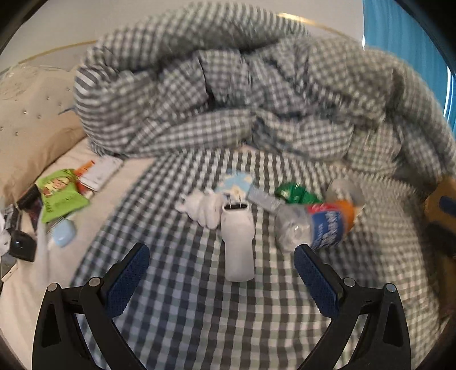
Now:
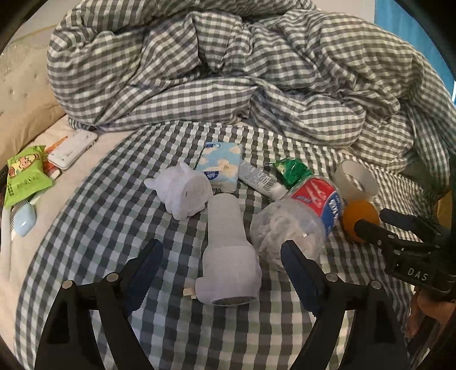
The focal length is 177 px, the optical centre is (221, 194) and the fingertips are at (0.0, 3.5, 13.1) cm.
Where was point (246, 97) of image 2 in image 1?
[248, 127]
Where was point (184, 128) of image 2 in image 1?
[199, 155]
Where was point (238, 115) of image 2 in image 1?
[242, 141]
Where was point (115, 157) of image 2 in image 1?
[145, 181]
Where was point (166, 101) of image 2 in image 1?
[183, 133]
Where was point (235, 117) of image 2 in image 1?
[240, 144]
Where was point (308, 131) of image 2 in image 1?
[301, 151]
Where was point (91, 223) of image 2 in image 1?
[133, 233]
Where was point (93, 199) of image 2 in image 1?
[132, 215]
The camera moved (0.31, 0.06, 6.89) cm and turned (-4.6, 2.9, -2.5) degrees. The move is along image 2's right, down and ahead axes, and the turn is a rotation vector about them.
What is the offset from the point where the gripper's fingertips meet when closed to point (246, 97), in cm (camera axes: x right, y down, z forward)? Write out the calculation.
Same point in image 1: (248, 127)
Lens distortion: too large to triangulate
Estimated depth ≈ 26.7 cm
Right of the camera ≈ 4.3 cm
Down from the camera ≈ -16.7 cm
Offset = (right, down, depth) − fingertips = (4.3, -16.7, 26.7) − (0.0, 3.5, 13.1) = (4.3, -20.2, 13.6) cm
Between the fingers? no
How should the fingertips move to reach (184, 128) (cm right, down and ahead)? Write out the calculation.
Same point in image 1: (199, 155)
Lens distortion: too large to triangulate
Estimated depth ≈ 27.4 cm
Right of the camera ≈ -6.2 cm
Down from the camera ≈ -11.1 cm
Offset = (right, down, depth) − fingertips = (-6.2, -11.1, 27.4) − (0.0, 3.5, 13.1) = (-6.2, -14.6, 14.3) cm
Between the fingers? no
